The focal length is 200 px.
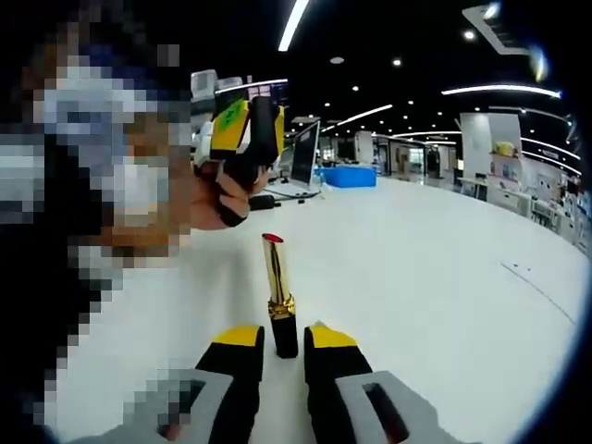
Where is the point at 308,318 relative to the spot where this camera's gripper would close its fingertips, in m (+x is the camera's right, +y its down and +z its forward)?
(0.006, 0.018, 0.029)

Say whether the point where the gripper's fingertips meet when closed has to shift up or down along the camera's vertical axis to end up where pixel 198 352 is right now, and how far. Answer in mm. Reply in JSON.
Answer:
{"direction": "down", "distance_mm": 39}

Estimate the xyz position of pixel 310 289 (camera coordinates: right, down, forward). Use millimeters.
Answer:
(23, 59, 195)

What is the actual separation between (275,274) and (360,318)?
98 mm

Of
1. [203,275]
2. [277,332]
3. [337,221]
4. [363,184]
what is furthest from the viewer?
[363,184]

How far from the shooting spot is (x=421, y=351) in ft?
0.33

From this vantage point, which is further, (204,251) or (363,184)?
(363,184)

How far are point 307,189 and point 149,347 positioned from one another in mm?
649

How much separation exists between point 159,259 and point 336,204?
46.3 cm

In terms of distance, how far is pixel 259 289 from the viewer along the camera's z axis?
203mm

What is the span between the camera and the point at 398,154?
15.521 feet

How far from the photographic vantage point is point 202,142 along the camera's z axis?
6.15 inches

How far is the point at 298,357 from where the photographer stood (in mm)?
119

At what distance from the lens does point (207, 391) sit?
0.04 metres

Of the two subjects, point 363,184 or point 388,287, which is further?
point 363,184

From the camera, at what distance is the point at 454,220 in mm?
359

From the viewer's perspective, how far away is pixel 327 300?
0.18 m

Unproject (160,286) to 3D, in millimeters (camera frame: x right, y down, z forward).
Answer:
(-165, 68, 207)

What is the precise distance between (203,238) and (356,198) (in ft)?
1.60

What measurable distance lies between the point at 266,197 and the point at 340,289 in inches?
15.84

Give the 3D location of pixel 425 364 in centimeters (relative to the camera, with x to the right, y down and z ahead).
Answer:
(9.8, 9.3, 8.8)

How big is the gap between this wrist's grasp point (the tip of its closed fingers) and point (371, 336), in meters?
0.06

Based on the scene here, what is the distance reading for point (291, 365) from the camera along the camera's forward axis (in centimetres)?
11.2

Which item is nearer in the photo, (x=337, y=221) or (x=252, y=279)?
(x=252, y=279)

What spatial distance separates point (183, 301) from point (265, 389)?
0.14m

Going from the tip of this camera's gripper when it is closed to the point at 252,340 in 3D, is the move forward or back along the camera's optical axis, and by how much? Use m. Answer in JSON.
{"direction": "back", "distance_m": 0.043}

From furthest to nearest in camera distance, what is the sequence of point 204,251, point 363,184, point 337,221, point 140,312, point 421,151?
point 421,151 → point 363,184 → point 337,221 → point 204,251 → point 140,312
